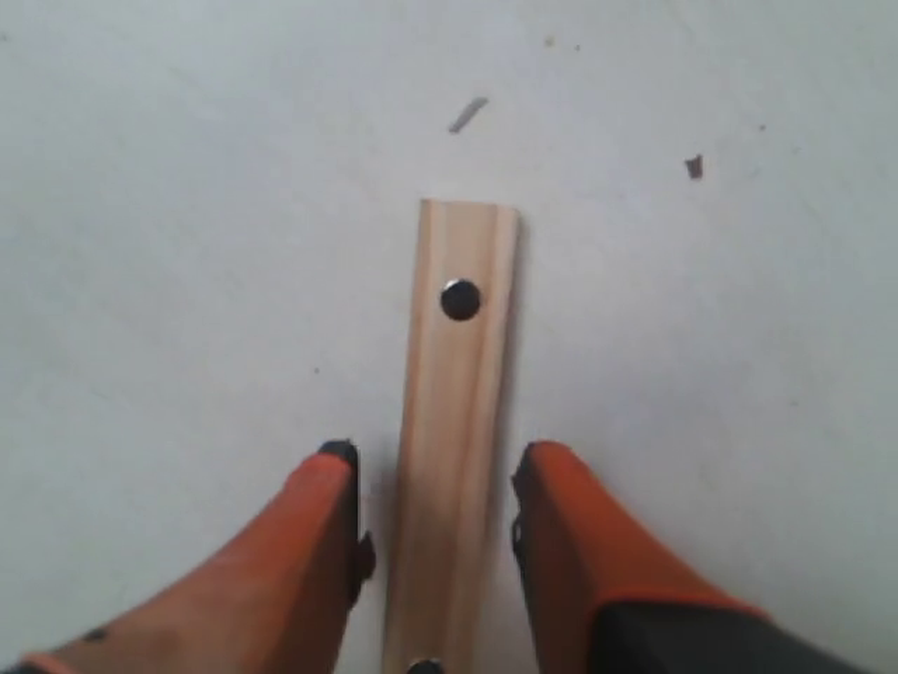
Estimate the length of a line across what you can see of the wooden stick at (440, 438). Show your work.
Real span ≈ 1.6 cm
Endpoints: (401, 435), (492, 444)
Apparent span = sqrt((492 - 401)^2 + (444 - 435)^2) = 91 px
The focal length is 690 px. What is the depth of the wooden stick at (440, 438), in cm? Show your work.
Depth = focal length * real span / apparent span = 690 * 1.6 / 91 = 12.1 cm
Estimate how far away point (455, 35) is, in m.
0.118
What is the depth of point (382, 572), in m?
0.134
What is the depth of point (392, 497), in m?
0.133
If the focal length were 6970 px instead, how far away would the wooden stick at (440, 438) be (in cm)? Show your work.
Depth = focal length * real span / apparent span = 6970 * 1.6 / 91 = 122.5 cm
